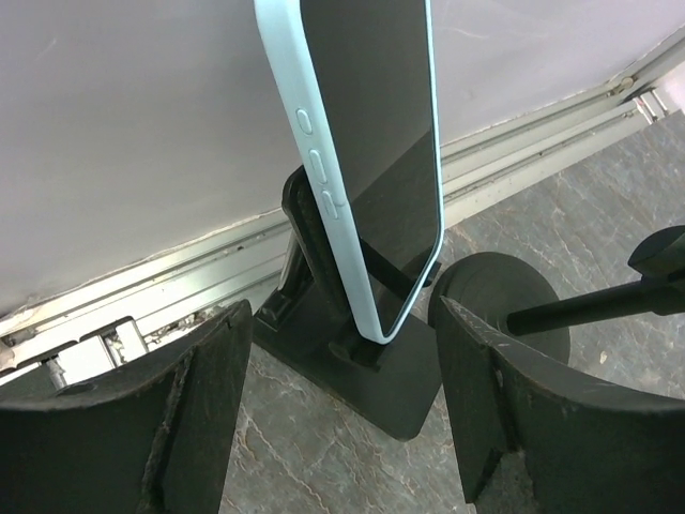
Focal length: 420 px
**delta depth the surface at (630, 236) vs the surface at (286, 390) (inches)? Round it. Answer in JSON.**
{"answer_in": 6}

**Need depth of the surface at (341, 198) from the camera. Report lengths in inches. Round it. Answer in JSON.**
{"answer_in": 5}

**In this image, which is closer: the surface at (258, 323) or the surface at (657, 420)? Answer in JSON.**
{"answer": "surface at (657, 420)"}

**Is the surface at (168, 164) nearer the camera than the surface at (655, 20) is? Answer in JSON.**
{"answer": true}

